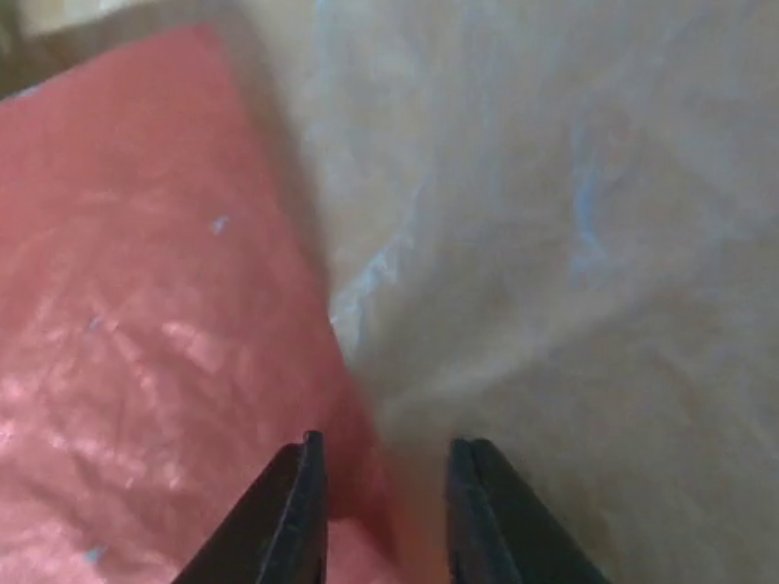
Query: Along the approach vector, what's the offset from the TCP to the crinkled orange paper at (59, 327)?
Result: approximately 1.2 cm
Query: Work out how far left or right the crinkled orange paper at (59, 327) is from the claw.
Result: 4.6 cm left
